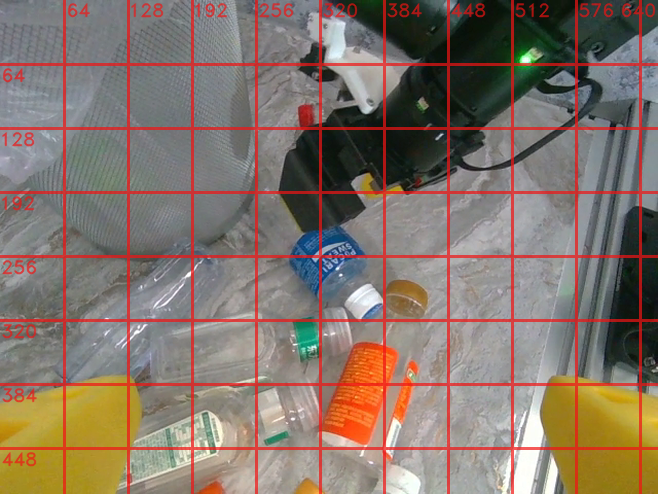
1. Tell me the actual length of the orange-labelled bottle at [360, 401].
0.154 metres.
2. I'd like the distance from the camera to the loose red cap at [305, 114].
0.486 metres.
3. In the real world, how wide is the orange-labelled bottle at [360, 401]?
0.056 metres.
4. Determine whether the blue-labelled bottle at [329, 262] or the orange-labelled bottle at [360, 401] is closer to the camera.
The orange-labelled bottle.
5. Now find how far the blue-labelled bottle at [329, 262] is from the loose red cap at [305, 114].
0.219 metres.
